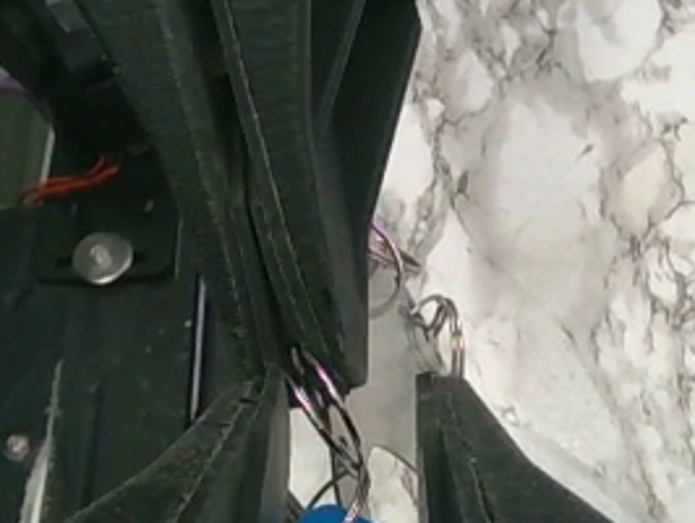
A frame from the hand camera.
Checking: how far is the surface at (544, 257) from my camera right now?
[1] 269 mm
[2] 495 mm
2
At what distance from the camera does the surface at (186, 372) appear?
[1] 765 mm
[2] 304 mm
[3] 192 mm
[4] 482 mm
4
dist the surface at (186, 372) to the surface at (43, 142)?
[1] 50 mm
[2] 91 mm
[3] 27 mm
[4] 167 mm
4
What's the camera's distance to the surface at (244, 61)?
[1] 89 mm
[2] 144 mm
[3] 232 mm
2
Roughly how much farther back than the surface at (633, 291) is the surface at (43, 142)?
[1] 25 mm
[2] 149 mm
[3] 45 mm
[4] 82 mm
4
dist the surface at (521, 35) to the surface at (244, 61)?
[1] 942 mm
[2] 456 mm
2
